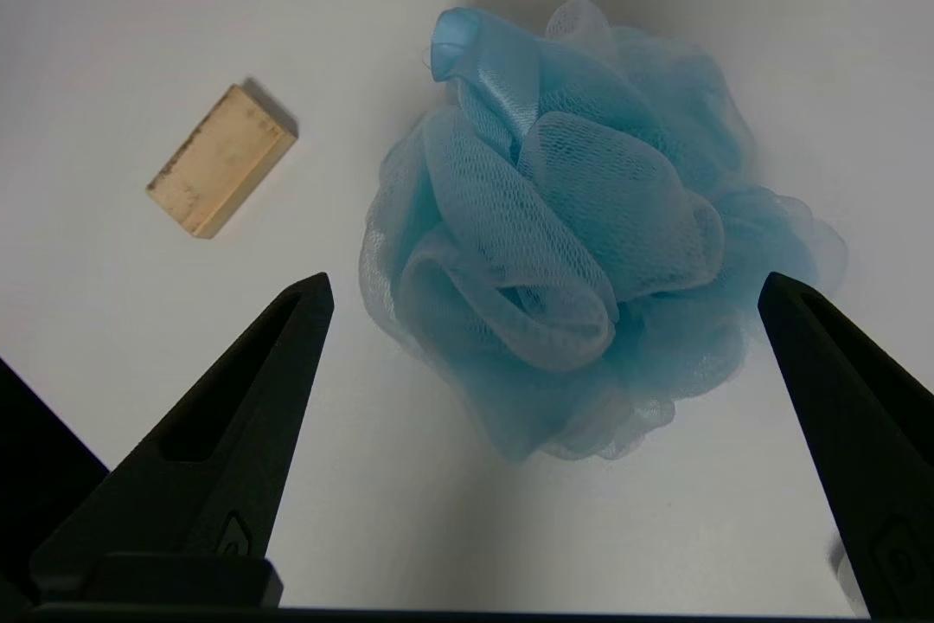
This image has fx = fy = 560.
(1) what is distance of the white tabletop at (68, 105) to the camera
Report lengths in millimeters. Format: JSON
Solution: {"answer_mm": 251}
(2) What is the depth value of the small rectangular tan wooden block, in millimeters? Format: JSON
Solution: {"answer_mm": 236}
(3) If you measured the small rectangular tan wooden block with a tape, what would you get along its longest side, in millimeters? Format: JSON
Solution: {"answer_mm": 68}
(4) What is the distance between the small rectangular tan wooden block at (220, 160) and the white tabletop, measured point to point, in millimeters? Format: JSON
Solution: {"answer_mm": 83}
